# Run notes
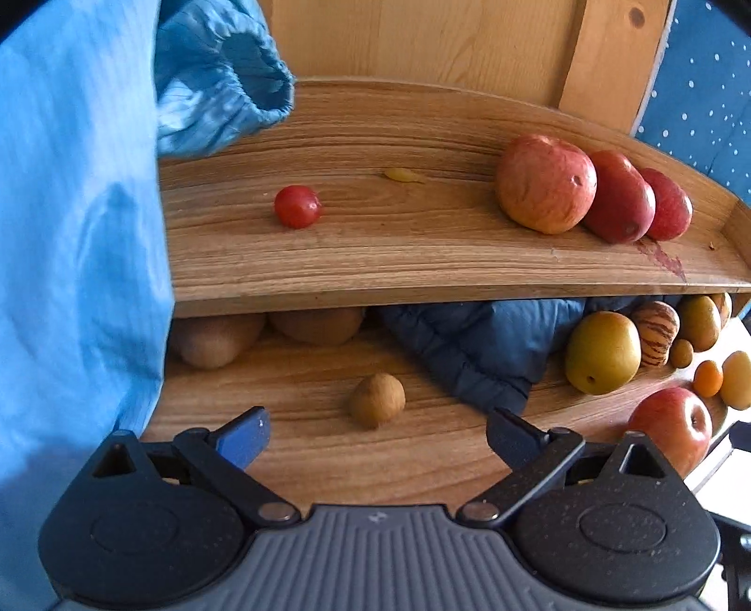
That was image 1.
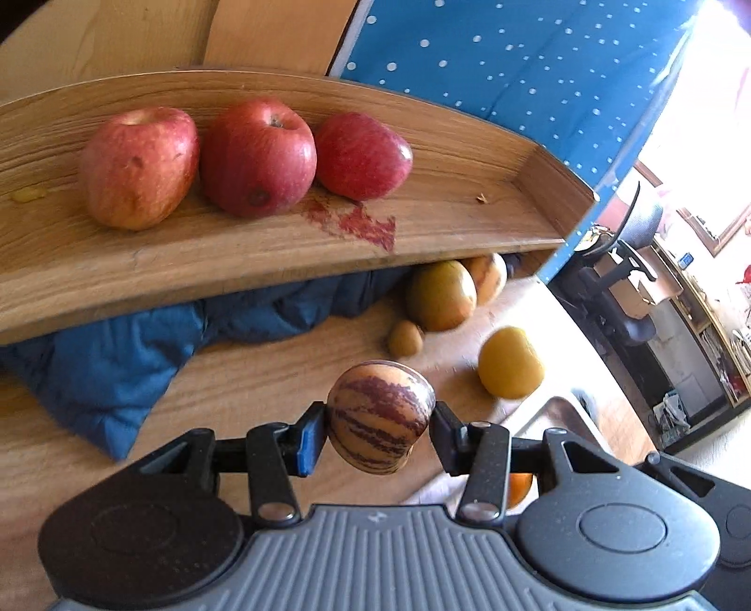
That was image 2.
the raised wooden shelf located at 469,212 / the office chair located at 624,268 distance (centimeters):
130
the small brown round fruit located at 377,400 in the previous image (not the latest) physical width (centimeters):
3
